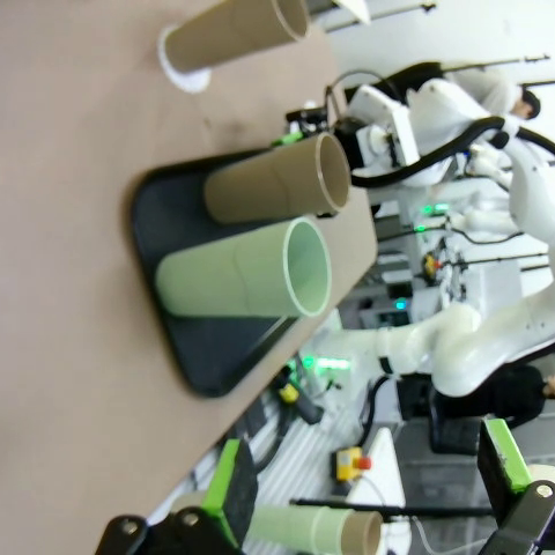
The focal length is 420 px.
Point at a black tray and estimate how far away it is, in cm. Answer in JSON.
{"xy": [217, 349], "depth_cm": 48.2}
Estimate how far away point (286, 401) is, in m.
0.869
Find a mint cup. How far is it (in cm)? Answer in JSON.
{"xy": [266, 272], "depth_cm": 33.2}
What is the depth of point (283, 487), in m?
0.831
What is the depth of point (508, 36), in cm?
283.4
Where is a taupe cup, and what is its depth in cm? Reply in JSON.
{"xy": [300, 178], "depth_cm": 41.3}
